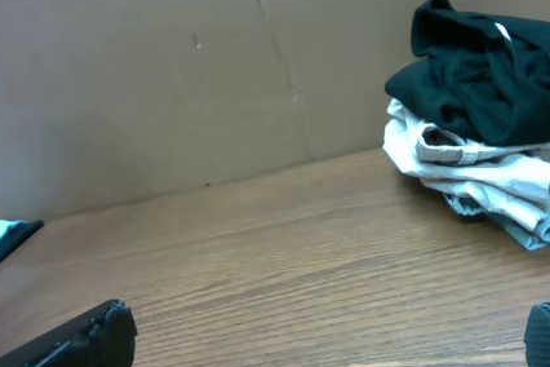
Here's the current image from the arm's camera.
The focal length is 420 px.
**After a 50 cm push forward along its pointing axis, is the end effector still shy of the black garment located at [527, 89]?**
No

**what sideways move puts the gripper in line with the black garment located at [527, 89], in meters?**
right 0.160

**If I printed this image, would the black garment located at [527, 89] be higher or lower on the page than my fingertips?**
Higher

